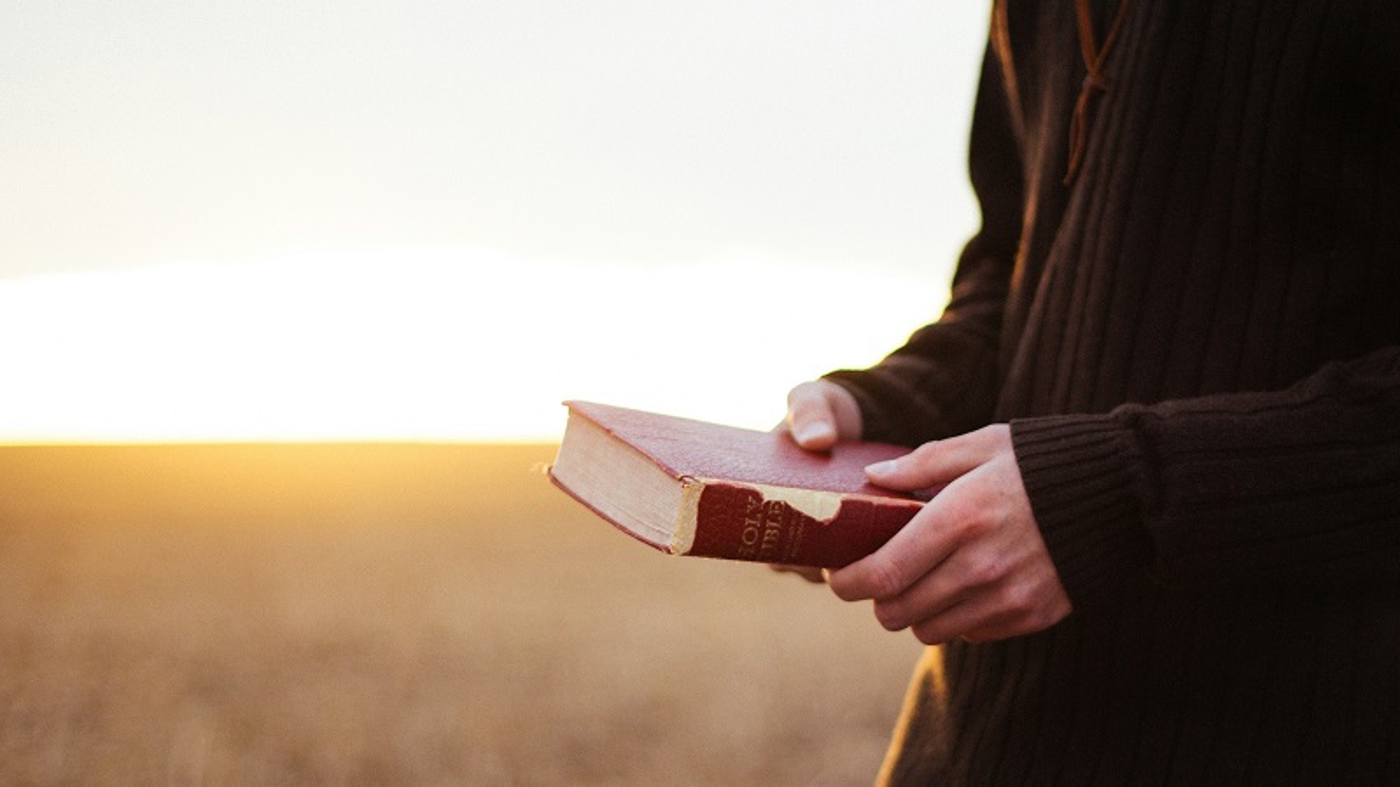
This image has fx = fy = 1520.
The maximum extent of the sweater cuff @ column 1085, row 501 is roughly 0.086 m.
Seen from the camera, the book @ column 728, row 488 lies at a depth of 0.687 m.
